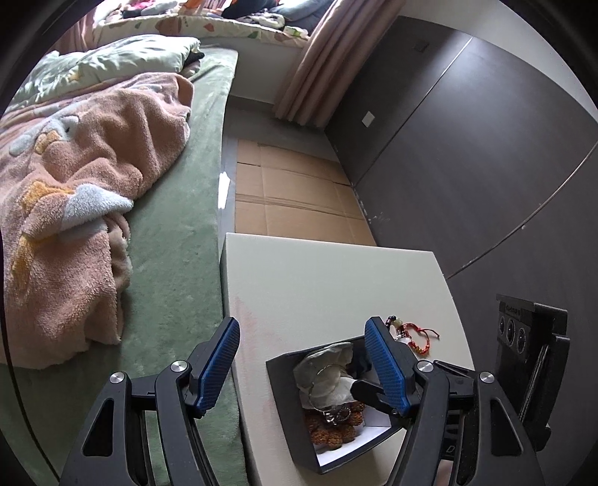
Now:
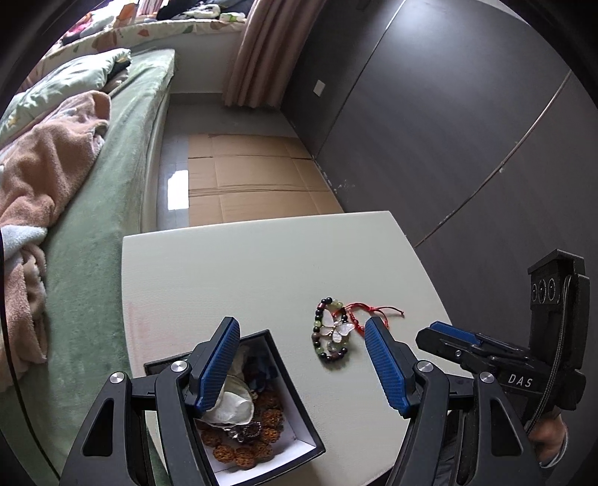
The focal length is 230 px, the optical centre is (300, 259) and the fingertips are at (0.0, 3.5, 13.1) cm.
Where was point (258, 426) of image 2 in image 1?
[348, 411]
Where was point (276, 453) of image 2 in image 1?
[356, 435]
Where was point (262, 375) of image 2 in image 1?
[361, 369]
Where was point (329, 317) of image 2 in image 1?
[394, 331]
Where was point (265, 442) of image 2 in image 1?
[351, 425]
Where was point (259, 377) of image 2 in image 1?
[359, 370]
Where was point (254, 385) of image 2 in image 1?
[355, 376]
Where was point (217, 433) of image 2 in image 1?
[319, 417]
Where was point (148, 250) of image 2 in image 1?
[246, 250]
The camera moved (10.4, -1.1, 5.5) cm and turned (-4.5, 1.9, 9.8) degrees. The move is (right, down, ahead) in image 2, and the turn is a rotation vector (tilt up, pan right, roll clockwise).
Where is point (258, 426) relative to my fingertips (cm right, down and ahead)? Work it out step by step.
Match in image 1: (348, 411)
Lens distortion: too large to triangulate
Depth by eye ≈ 15.9 cm
Right of the camera ≈ -3.7 cm
Down from the camera ≈ 14.5 cm
From the fingertips = (right, down, depth) - fingertips = (-3.7, 14.5, 15.9) - (0.0, 3.5, 13.1) = (-3.7, 11.0, 2.8) cm
Between the fingers? no
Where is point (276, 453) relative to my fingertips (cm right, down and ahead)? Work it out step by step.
Match in image 1: (356, 435)
Lens distortion: too large to triangulate
Depth by eye ≈ 15.1 cm
Right of the camera ≈ -2.2 cm
Down from the camera ≈ 17.4 cm
From the fingertips = (right, down, depth) - fingertips = (-2.2, 17.4, 15.1) - (0.0, 3.5, 13.1) = (-2.2, 13.9, 2.0) cm
Between the fingers? no
